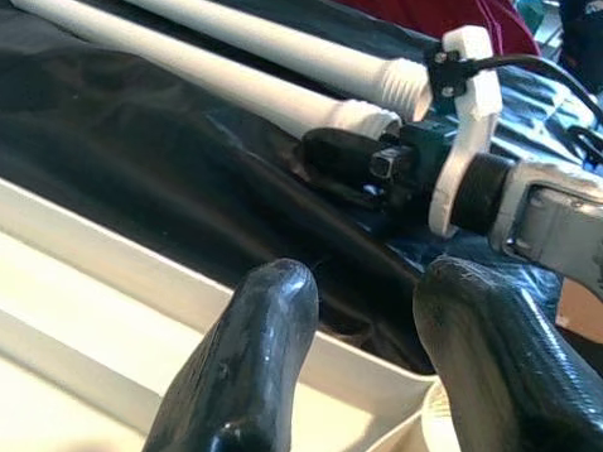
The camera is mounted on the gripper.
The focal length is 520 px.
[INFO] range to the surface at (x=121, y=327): 23.2cm
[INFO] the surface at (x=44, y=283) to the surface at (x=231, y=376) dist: 20.9cm
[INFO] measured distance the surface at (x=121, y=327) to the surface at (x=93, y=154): 12.6cm
